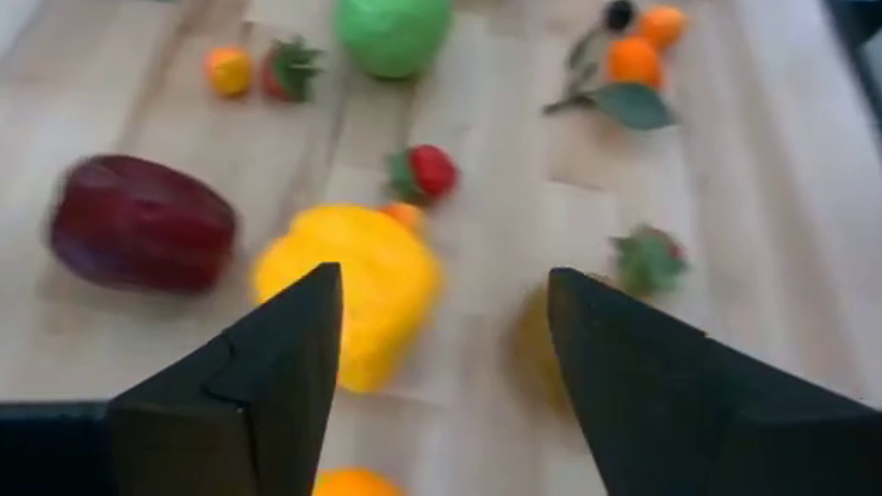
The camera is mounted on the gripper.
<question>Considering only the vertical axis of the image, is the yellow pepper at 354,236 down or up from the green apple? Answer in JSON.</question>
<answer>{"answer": "down"}</answer>
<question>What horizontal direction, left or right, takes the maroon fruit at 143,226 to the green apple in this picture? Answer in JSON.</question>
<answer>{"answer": "right"}</answer>
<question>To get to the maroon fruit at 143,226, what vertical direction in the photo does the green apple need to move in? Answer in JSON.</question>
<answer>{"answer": "down"}</answer>
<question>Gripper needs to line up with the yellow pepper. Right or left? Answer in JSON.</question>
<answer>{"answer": "left"}</answer>
